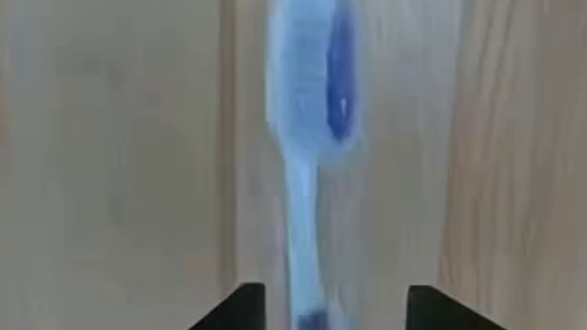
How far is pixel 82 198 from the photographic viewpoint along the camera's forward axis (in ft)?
0.388

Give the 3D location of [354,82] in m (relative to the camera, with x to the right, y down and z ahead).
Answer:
(0.012, -0.016, 0.121)

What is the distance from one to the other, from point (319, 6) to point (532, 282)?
0.076 m

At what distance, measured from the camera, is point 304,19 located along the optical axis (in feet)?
0.382

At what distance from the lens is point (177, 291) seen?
0.124m

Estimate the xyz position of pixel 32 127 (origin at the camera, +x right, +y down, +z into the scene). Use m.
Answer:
(-0.050, -0.007, 0.115)

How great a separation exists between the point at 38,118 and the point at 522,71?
0.316ft

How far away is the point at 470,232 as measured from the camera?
0.130 meters

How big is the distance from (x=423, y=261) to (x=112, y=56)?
0.076 metres

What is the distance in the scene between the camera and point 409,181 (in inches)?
4.98

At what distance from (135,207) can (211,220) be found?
15 mm

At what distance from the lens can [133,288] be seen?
0.404 ft

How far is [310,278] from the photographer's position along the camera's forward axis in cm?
12.8

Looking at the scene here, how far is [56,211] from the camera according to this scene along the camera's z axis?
0.118m
